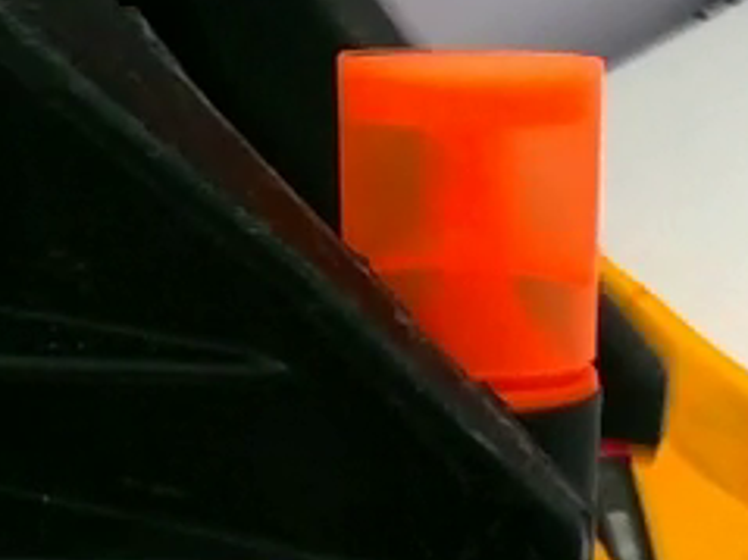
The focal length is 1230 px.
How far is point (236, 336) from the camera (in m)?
0.12
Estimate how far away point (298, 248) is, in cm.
11.2
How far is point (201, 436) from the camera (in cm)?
12.1
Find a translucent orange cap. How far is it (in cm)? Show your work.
Position in the image: (471, 145)
Edge pixels: (464, 366), (471, 53)
Size in the image = √((471 - 464)² + (366 - 53)²) = 313 px
Actual size ≈ 3.0 cm
Depth = focal length · actual size / size in the image = 1230 · 3.0 / 313 = 11.8 cm
